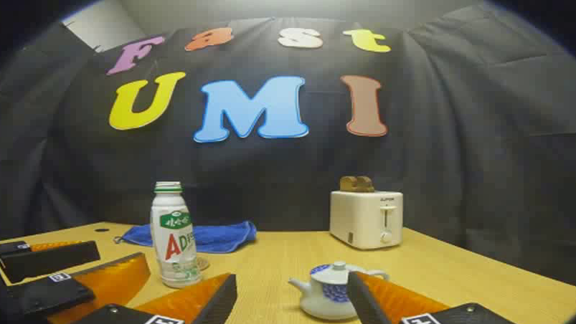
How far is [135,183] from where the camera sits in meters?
0.612

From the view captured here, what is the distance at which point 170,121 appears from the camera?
2.037 ft

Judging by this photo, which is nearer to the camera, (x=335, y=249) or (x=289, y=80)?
(x=335, y=249)

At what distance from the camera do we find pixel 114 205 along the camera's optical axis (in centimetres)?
59.0

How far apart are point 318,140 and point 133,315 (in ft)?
1.883

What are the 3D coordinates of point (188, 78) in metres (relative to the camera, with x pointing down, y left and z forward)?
(-0.352, 0.329, 0.633)

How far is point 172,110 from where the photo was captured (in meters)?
0.625

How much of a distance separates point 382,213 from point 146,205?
2.313ft

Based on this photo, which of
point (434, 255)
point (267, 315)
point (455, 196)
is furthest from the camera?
point (455, 196)

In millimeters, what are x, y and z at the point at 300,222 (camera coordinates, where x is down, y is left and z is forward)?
(184, -34, 566)

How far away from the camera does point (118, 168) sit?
61.3 centimetres

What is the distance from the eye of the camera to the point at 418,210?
55.3 centimetres

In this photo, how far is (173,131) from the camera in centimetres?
61.6

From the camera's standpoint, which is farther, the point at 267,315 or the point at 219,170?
the point at 219,170

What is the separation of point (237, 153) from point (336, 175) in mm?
276

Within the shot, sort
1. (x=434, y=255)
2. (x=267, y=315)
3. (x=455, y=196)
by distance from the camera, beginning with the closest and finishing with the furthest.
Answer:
(x=267, y=315), (x=434, y=255), (x=455, y=196)

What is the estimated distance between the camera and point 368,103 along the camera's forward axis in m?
0.592

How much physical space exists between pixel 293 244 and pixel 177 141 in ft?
1.588

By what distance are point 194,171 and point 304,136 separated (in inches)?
13.18

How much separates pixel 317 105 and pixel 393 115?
233 mm

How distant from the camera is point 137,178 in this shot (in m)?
0.613

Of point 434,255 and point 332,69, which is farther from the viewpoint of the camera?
point 332,69

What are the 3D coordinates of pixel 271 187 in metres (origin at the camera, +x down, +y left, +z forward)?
(0.077, 0.044, 0.579)
